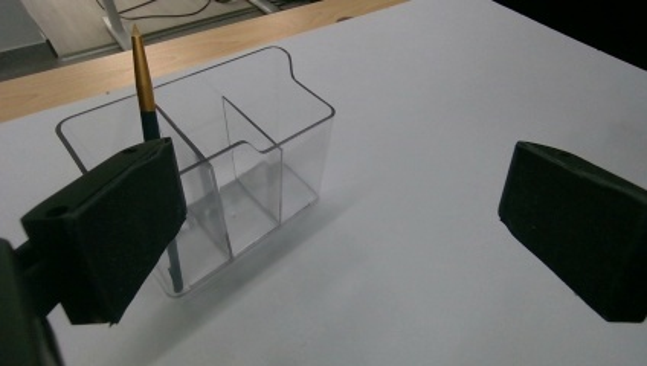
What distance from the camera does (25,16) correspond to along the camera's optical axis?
1299 mm

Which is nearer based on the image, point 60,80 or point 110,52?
point 60,80

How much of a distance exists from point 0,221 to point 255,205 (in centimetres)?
18.0

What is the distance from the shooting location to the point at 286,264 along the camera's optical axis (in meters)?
0.225

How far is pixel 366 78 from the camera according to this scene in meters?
0.379

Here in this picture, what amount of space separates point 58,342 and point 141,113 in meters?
0.135

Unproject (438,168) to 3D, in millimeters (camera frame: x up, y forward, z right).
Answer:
(13, 299, 104)

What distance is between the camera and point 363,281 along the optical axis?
0.223 metres

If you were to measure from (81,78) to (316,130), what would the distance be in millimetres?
322

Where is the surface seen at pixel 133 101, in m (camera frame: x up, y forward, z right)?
(0.041, 0.165, -0.095)

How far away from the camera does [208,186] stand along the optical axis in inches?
6.05

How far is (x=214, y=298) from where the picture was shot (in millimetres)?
206

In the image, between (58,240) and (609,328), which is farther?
(609,328)

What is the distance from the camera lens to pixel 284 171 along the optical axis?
194 mm

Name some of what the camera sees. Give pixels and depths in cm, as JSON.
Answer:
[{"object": "thin dark pencil", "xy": [144, 84], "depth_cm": 16.0}, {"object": "organizer", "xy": [229, 176], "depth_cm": 16.0}]

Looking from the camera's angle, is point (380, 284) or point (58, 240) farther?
point (380, 284)

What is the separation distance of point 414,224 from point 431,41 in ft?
1.005

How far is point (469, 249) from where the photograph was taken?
248 mm
